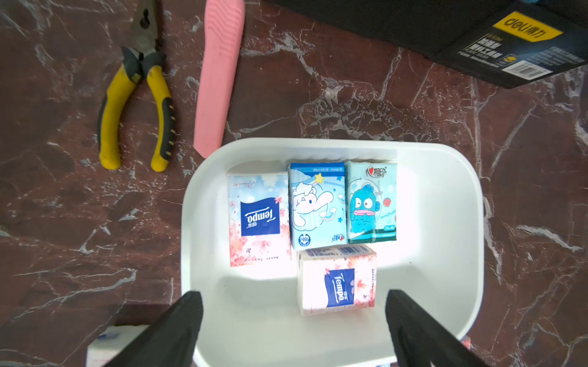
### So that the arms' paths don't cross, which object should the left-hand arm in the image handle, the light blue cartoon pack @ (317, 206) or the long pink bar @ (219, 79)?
the long pink bar

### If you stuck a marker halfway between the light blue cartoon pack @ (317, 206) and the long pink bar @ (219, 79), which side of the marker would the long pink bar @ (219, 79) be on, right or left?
left

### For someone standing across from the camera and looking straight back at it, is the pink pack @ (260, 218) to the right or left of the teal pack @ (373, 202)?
right

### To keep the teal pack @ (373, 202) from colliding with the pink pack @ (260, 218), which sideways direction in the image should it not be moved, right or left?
left

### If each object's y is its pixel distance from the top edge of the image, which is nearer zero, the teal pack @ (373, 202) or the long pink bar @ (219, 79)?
the long pink bar

